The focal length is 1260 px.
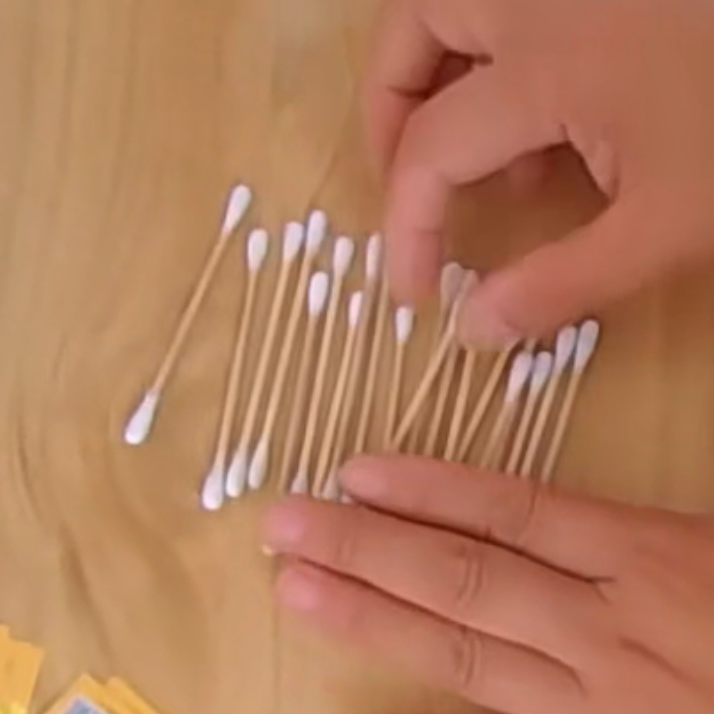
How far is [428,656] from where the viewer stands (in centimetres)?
28.6

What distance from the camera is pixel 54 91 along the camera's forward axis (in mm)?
343

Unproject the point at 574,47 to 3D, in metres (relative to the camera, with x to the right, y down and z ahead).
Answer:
(0.046, -0.065, 0.267)

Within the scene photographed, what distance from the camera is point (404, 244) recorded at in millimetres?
296

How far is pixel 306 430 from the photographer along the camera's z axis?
1.030ft

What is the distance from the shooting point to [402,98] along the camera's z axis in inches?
12.02

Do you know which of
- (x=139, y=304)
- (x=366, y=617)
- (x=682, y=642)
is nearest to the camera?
(x=682, y=642)

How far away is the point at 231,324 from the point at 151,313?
0.020m

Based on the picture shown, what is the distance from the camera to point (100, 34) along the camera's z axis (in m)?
0.349

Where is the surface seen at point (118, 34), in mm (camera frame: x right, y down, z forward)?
(-63, -86, 348)

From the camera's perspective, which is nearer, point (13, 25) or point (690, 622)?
point (690, 622)

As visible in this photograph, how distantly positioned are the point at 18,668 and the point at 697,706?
16.0 centimetres

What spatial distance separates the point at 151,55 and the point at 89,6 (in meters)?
0.023

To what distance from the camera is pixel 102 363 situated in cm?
32.4

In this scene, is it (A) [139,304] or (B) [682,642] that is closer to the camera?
(B) [682,642]

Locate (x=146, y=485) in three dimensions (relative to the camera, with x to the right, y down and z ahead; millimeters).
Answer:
(-52, 32, 317)

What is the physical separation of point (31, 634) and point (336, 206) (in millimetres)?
130

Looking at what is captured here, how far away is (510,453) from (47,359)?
0.119 m

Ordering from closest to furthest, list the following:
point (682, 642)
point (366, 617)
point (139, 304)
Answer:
point (682, 642), point (366, 617), point (139, 304)

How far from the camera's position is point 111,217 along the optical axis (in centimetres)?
33.2

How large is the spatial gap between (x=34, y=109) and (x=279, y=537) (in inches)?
5.24

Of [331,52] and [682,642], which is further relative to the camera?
[331,52]

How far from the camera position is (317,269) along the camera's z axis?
325mm
